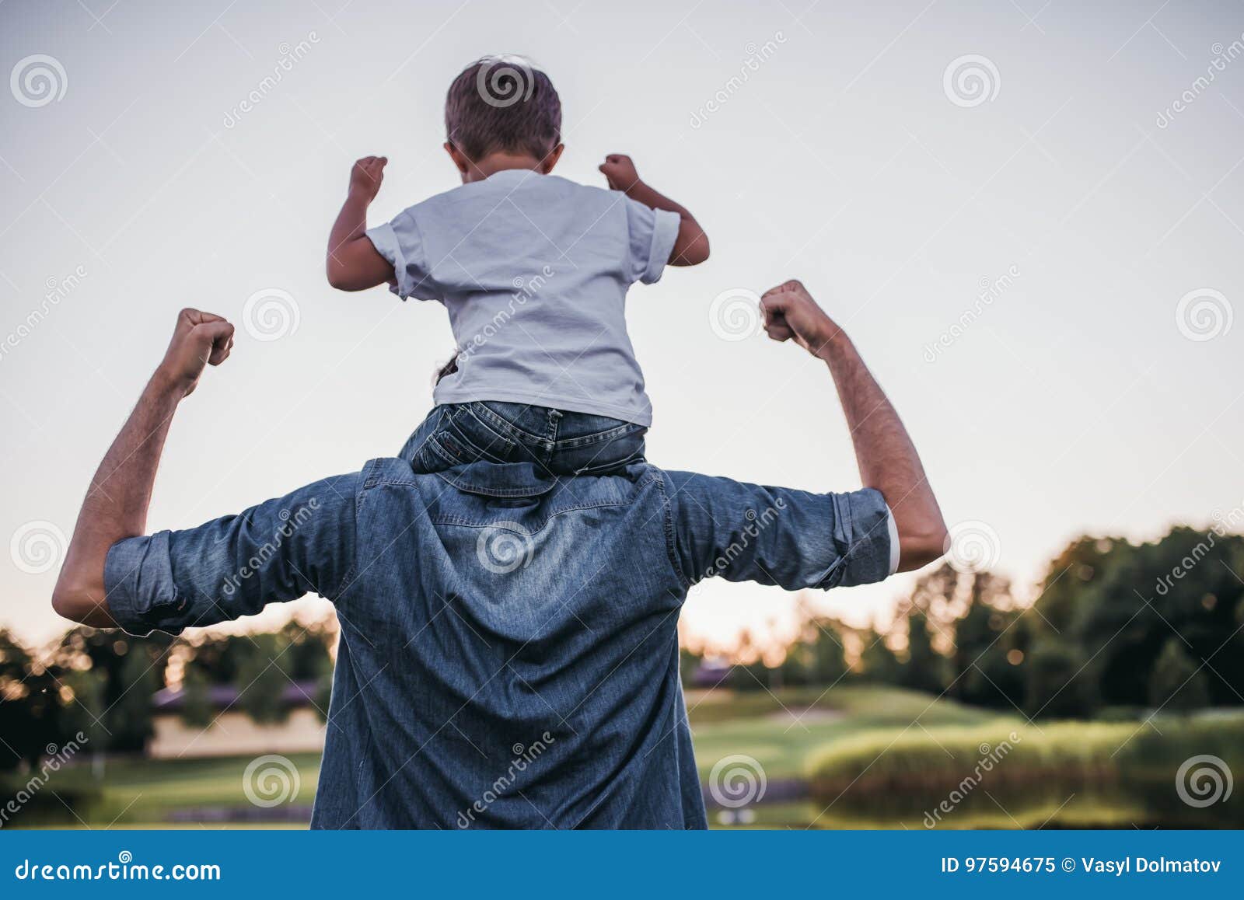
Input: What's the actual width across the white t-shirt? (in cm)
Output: Roughly 29 cm.
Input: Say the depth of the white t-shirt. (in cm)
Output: 199 cm or so.
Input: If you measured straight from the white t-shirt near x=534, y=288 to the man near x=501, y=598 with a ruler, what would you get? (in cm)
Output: Somewhere around 37 cm.
